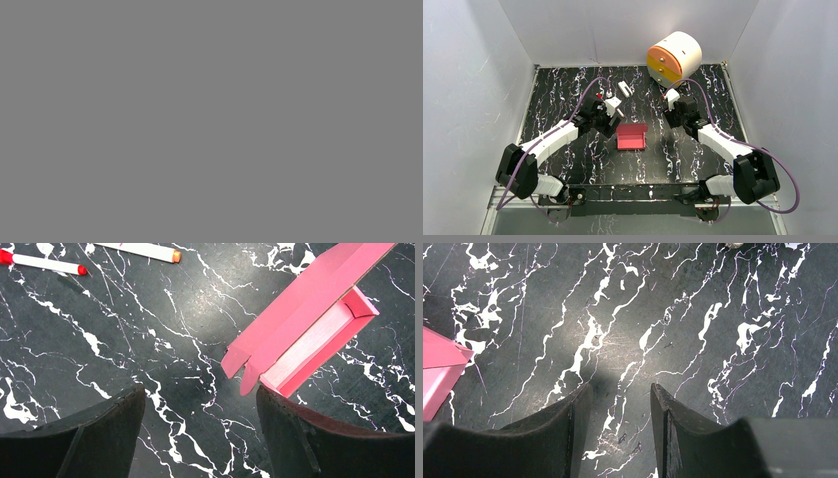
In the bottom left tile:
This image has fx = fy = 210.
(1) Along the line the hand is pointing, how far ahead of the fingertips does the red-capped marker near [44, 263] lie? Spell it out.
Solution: one hundred thirty-six millimetres
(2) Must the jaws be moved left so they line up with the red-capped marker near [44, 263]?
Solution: yep
